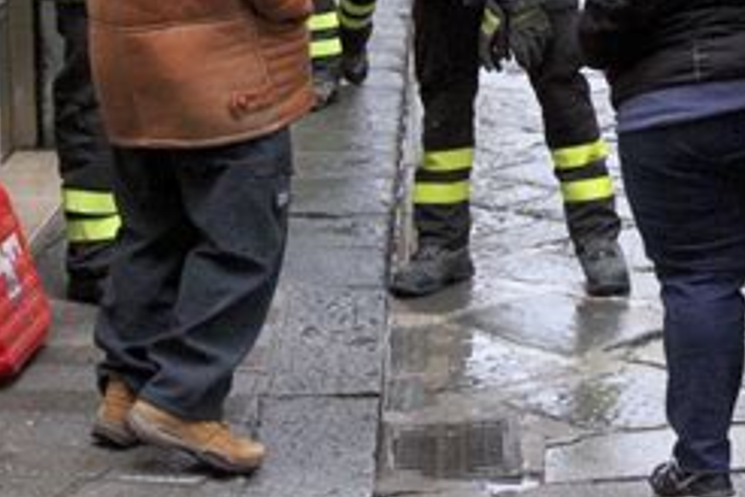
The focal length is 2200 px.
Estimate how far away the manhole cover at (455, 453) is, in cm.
487.5
